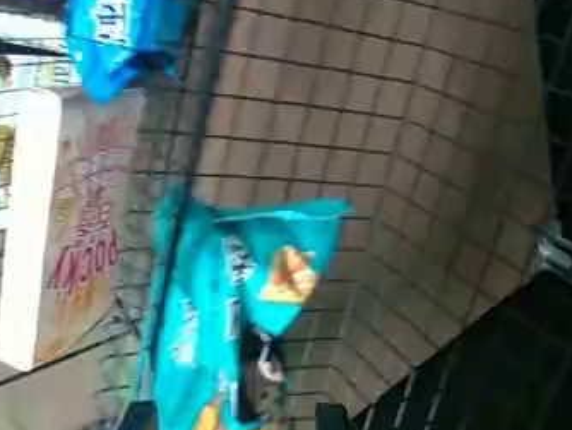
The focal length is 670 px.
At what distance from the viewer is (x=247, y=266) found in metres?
0.188

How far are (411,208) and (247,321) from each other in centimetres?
60.4

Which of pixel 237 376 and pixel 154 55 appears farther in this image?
pixel 154 55

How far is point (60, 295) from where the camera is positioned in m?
0.362

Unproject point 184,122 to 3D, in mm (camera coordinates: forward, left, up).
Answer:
(415, 64, 58)

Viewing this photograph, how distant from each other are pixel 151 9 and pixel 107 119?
0.066m

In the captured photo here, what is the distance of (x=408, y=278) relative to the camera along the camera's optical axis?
32.27 inches

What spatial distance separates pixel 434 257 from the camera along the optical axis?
829mm

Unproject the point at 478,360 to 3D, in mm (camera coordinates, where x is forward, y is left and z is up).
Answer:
(912, -262, -199)

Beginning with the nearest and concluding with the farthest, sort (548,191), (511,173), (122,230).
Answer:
1. (122,230)
2. (511,173)
3. (548,191)

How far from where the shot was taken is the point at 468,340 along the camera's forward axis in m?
0.936

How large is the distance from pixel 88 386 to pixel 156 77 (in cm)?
38.9

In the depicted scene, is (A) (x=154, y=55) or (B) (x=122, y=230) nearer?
(A) (x=154, y=55)

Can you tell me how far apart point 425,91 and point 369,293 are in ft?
0.812

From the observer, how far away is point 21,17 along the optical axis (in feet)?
1.425

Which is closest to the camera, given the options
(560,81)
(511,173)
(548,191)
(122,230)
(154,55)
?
(154,55)

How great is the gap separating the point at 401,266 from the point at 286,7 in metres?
0.359

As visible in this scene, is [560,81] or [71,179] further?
[560,81]

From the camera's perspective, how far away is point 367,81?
66.0 cm

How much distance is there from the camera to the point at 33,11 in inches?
17.55

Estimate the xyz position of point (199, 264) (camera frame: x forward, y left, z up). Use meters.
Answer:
(0.192, 0.025, -0.014)

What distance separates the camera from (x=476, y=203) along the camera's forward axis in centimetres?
82.6

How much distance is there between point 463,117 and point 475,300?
10.96 inches
